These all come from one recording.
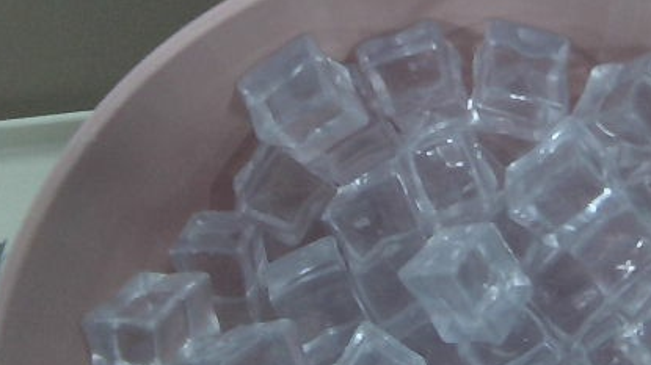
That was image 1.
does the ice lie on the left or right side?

right

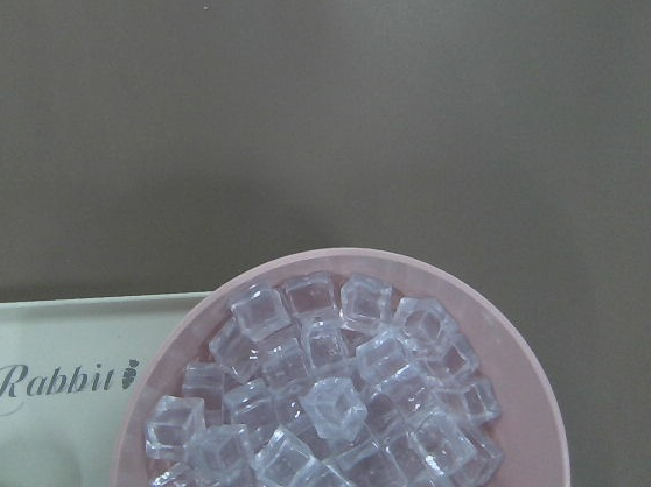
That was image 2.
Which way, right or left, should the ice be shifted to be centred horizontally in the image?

right

